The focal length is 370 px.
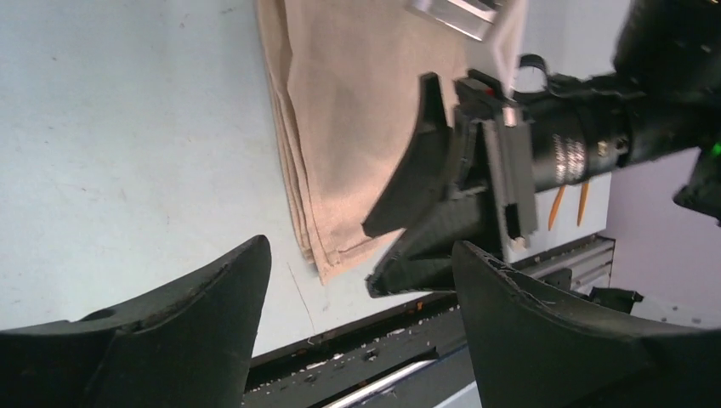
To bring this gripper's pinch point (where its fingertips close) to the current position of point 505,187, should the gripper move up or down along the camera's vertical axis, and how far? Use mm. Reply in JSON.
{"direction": "up", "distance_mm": 27}

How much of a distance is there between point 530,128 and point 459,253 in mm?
93

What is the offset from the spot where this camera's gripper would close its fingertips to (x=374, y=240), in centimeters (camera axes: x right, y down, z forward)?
(1.3, 1.6, 20.1)

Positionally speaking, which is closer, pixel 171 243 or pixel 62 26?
pixel 62 26

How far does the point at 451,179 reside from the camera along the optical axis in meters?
0.176

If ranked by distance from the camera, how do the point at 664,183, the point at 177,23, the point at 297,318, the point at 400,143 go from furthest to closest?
the point at 664,183, the point at 400,143, the point at 297,318, the point at 177,23

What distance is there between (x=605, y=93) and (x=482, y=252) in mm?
133

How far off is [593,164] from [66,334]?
8.82 inches

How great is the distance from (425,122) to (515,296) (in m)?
0.173

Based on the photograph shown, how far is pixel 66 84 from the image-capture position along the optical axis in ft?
0.661

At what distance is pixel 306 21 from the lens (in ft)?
0.926

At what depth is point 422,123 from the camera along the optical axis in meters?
0.243

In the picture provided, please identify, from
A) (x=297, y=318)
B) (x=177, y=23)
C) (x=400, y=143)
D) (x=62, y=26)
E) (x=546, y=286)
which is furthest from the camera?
(x=400, y=143)

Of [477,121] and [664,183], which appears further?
[664,183]

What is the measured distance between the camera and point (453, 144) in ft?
0.562

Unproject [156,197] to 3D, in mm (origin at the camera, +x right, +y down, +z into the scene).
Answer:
(-134, -5, 236)

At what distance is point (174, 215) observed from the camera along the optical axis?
24.4 cm

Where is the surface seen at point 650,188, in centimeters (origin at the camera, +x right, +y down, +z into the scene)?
(55.7, -3.4, 69.8)

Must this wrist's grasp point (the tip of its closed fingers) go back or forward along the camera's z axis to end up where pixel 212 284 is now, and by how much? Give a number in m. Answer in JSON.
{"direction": "back", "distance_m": 0.054}

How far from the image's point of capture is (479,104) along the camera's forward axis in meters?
0.164

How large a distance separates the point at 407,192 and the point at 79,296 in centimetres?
21.8

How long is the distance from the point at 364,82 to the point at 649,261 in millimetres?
724

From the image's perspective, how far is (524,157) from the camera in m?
0.178

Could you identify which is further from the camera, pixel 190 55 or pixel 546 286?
pixel 190 55

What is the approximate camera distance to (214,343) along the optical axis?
9.6 centimetres

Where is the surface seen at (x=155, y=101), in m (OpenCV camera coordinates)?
(-0.131, -0.066, 0.228)

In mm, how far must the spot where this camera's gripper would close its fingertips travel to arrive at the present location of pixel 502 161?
80
